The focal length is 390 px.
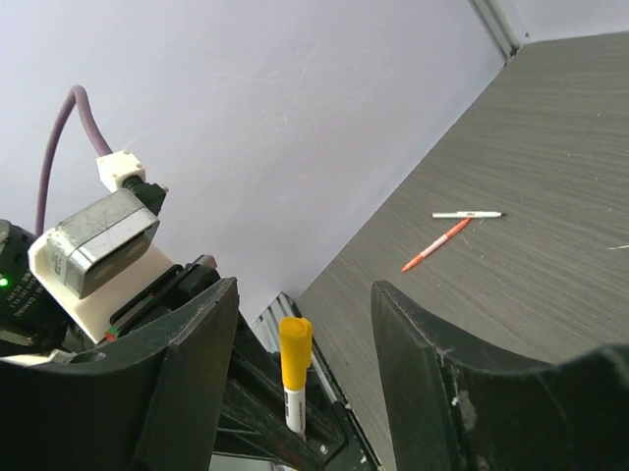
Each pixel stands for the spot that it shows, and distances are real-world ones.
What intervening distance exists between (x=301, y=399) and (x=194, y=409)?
0.104 meters

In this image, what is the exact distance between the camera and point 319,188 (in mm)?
819

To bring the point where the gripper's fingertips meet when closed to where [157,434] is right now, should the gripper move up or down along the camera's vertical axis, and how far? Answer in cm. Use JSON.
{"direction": "down", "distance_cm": 1.9}

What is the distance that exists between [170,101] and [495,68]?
686 millimetres

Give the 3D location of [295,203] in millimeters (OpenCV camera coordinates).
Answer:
(-29, -77, 814)

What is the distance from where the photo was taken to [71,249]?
15.5 cm

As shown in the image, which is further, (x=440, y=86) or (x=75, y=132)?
(x=440, y=86)

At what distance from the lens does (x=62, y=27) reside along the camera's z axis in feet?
1.927

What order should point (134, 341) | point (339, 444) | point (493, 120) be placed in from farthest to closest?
point (493, 120) > point (339, 444) > point (134, 341)

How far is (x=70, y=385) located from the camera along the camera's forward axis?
4.6 centimetres

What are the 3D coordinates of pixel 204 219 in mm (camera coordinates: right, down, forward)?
(-207, -41, 768)

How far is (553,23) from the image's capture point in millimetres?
702

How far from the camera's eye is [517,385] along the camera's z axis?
4.6cm

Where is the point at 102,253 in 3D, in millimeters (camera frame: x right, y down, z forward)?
(-86, 6, 159)

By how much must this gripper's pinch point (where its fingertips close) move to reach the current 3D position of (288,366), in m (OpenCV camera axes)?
(-0.007, 0.038, 0.020)

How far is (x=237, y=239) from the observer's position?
2.639 feet

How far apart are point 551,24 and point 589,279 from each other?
54.7cm

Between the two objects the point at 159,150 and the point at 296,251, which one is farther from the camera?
the point at 296,251

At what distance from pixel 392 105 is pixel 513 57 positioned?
25.7cm

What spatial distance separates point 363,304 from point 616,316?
35.7 centimetres

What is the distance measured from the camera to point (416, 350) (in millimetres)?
87

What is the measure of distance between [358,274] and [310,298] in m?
0.128

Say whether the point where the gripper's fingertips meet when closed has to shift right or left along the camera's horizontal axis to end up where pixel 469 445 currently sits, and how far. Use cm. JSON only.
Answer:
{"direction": "right", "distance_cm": 2.9}

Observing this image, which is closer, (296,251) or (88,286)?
(88,286)

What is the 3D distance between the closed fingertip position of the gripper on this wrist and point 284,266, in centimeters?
71.6

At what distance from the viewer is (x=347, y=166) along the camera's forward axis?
0.819 m

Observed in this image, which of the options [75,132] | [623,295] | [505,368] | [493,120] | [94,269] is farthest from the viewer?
[493,120]
